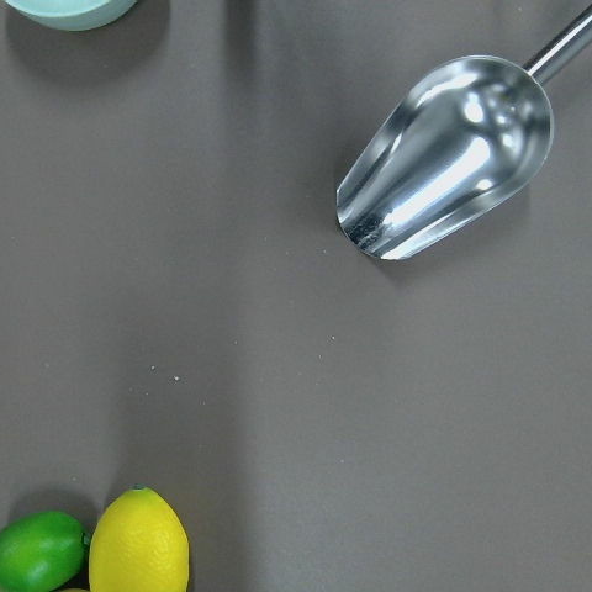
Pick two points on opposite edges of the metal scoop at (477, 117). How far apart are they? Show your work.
Actual span ≈ 9.6 cm
Edges: (444, 64), (522, 186)
Apparent span = √((522 − 444)² + (186 − 64)²) = 145 px
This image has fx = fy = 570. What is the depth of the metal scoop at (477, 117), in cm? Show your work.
Depth = focal length × actual span ÷ apparent span = 570 × 9.6 ÷ 145 = 37.7 cm
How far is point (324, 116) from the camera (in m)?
0.427
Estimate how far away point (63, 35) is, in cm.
45.8
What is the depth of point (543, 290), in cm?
39.8
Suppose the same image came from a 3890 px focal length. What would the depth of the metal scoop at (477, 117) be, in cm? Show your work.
Depth = focal length × actual span ÷ apparent span = 3890 × 9.6 ÷ 145 = 257.5 cm
